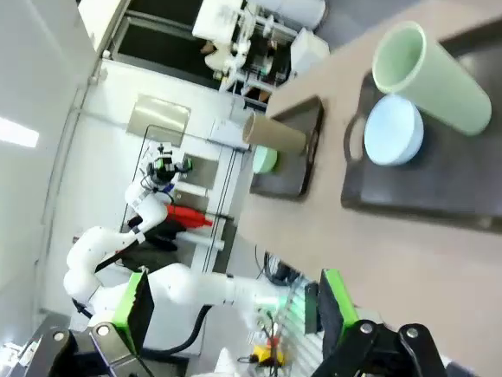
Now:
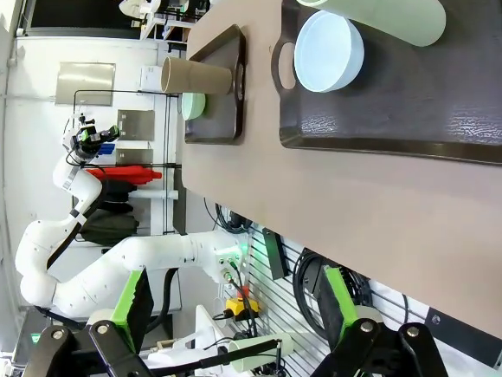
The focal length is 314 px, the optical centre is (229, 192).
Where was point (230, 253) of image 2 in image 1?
[268, 303]
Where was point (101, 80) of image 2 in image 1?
[175, 120]
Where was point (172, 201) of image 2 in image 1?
[217, 251]
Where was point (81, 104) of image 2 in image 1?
[151, 139]
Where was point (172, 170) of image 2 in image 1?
[223, 221]
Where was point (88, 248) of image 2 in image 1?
[124, 273]
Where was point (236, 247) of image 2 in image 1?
[276, 298]
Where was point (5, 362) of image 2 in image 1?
[12, 353]
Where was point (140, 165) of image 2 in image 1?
[194, 209]
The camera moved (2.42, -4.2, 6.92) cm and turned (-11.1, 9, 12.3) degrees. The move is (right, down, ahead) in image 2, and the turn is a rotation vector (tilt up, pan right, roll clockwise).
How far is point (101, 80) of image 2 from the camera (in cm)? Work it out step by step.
Same point in image 1: (175, 120)
Lens distortion: too large to triangulate
Depth ≈ 388.2 cm
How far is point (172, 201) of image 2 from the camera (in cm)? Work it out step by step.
Same point in image 1: (217, 251)
Lens distortion: small
Without the rotation = (217, 251) rotated by (11.1, -9, -12.3) degrees = (174, 197)
Shift in y = 197 − 201 = -4 px, too small to triangulate
Depth ≈ 461.6 cm
